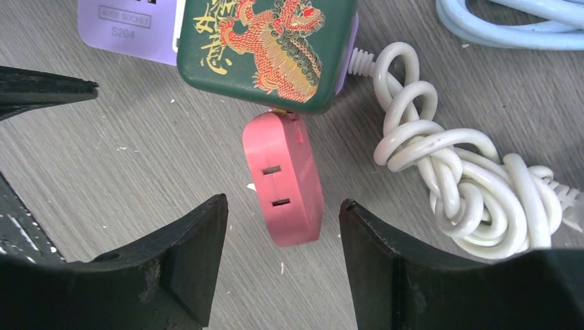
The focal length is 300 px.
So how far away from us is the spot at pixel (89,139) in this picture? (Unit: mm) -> 224 mm.
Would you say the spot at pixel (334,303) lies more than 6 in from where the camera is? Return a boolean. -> True
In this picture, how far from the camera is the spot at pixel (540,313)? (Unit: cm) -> 3.7 cm.
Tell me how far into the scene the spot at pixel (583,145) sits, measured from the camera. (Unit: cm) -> 17.0 cm.
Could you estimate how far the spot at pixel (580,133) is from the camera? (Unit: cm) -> 16.9 cm.
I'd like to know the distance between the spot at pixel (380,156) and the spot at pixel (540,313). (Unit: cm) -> 11.9 cm.
